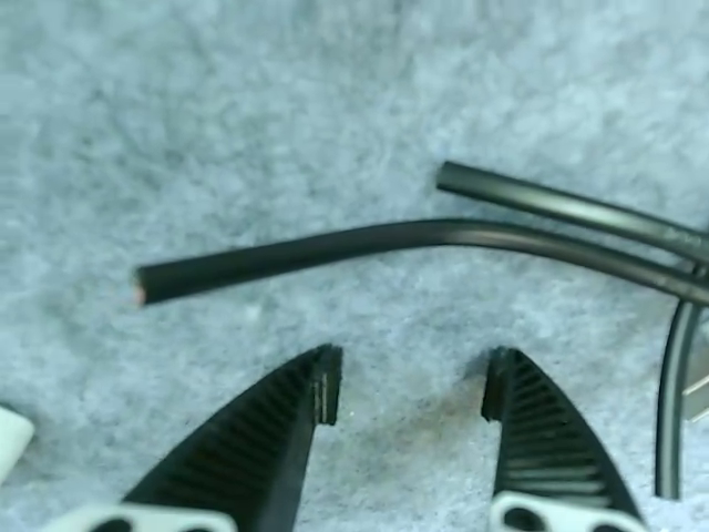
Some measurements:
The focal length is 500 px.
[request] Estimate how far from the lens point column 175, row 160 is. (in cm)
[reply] 14.0 cm
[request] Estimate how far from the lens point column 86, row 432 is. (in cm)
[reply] 19.1 cm
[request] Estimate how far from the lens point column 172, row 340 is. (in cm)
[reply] 16.9 cm
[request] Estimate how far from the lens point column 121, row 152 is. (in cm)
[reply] 13.8 cm
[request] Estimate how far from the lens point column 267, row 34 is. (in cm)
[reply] 12.6 cm
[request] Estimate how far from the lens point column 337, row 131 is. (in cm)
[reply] 13.8 cm
